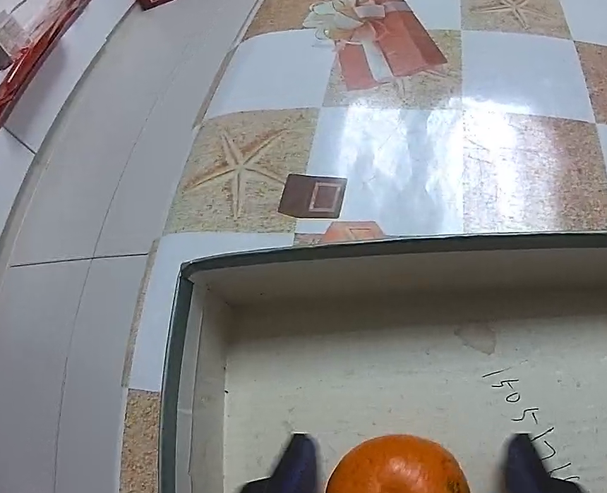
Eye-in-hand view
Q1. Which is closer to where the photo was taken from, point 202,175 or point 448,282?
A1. Point 448,282

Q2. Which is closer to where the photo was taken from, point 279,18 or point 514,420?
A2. Point 514,420

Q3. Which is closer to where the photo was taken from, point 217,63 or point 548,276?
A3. Point 548,276

